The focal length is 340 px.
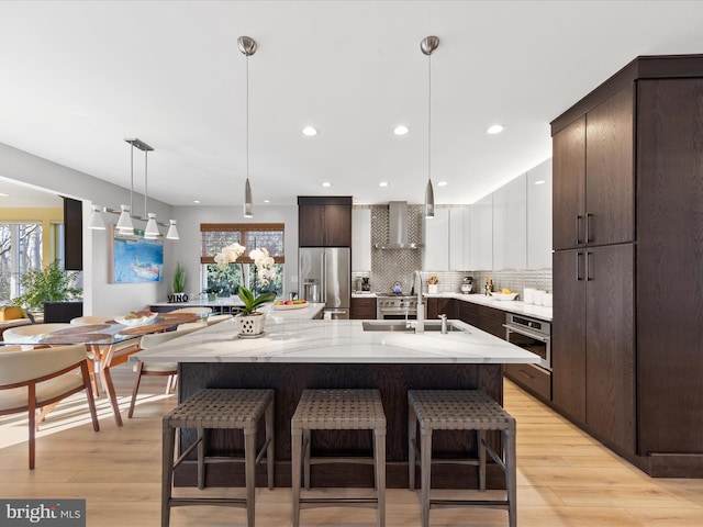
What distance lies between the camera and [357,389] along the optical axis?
1878 mm

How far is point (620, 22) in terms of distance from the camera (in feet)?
5.71

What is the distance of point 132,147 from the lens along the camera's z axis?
3418mm

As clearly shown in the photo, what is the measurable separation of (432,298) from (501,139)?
2948mm

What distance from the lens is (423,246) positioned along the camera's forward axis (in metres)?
6.13

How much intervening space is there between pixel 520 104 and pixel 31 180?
4.86 m

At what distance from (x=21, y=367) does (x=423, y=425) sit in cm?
248

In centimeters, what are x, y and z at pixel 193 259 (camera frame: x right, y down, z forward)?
(-308, -8, 657)

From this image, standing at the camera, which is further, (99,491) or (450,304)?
(450,304)

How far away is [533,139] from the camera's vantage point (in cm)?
327

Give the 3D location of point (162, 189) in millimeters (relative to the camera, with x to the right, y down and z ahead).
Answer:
(-2925, -1145, 5188)

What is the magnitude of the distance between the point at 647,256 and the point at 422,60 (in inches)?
71.9

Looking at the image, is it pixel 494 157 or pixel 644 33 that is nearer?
pixel 644 33

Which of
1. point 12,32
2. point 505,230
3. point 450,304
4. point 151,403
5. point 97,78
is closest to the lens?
point 12,32

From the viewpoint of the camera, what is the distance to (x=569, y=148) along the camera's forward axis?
271 cm

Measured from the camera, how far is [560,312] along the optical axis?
2.82 meters

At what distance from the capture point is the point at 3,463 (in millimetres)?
2174

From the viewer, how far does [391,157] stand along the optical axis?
3.73 meters

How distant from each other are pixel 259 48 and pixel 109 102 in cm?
142

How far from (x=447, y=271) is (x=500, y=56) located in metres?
4.60

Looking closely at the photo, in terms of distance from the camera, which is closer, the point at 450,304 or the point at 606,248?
the point at 606,248

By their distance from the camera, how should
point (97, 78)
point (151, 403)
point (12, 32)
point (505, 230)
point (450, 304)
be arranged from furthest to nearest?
point (450, 304), point (505, 230), point (151, 403), point (97, 78), point (12, 32)

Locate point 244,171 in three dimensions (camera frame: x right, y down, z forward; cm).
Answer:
(-135, -116, 424)
